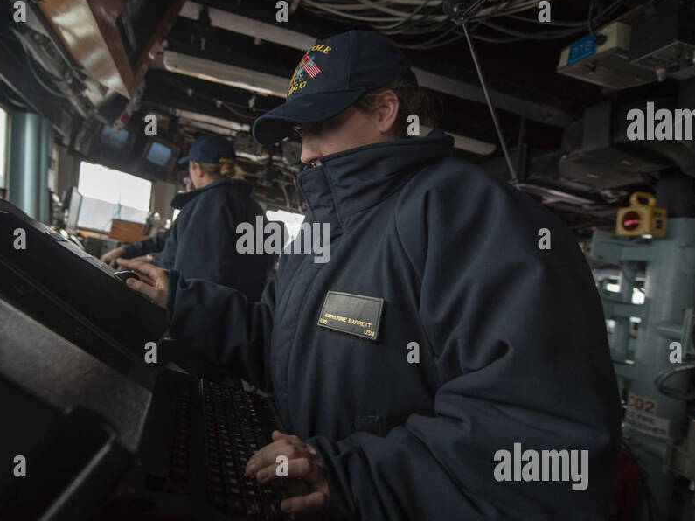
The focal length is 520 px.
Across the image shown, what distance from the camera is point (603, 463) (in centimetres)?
76

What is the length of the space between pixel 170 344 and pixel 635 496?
9.50 feet

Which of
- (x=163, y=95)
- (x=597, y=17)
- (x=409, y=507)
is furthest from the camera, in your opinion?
(x=163, y=95)

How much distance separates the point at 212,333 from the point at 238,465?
1.81 feet

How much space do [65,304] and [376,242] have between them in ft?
2.30

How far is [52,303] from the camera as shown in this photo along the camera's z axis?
1045 mm

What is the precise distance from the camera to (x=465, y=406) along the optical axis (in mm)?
761

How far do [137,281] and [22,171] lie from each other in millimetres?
3642

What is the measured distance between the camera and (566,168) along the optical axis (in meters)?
4.06

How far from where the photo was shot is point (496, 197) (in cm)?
91

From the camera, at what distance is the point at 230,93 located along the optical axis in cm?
501

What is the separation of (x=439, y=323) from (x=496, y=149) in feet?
15.4

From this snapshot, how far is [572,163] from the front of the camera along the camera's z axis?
3933 mm

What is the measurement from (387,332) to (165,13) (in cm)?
238

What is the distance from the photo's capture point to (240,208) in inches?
101

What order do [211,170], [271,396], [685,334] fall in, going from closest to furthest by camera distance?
[271,396] → [211,170] → [685,334]

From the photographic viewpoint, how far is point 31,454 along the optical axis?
0.40m

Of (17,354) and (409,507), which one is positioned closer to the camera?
(17,354)

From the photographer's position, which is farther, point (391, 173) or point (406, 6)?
point (406, 6)

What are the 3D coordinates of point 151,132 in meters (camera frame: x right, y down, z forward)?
(-2.11, -1.37, 5.39)

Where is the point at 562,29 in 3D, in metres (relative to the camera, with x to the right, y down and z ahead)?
(1.07, -1.17, 2.85)

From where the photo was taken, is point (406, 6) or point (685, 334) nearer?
point (406, 6)

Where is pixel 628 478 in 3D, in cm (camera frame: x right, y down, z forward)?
(155, 123, 308)
